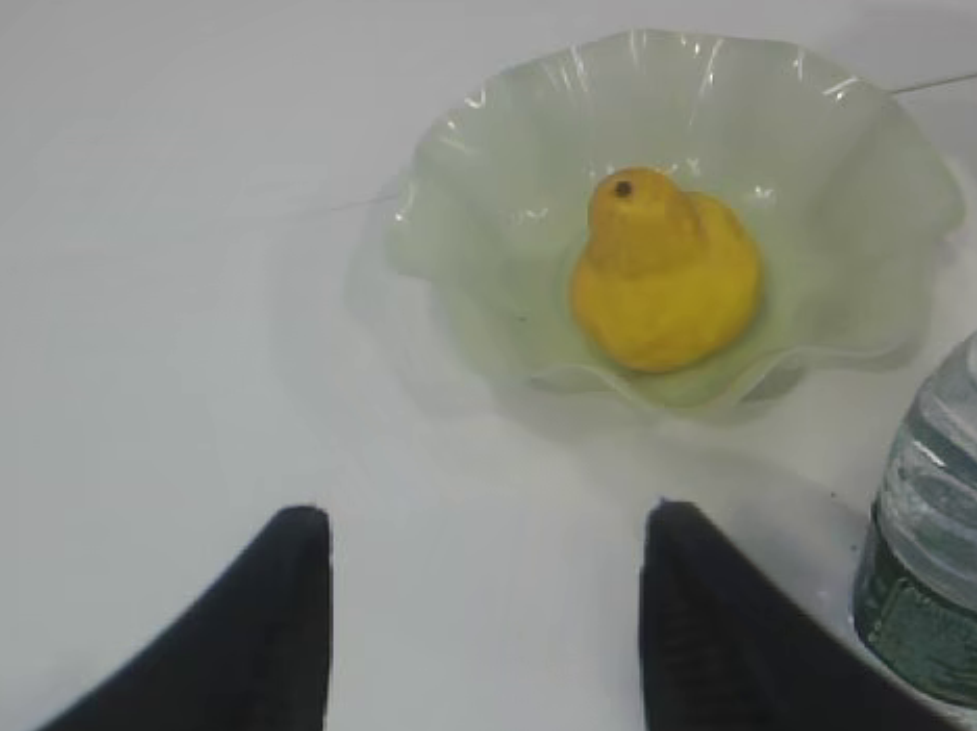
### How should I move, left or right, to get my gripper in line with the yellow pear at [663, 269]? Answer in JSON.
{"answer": "right"}

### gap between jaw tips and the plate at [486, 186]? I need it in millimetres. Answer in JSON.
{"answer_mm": 356}

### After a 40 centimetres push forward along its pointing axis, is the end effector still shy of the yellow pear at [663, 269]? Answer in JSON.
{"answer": false}

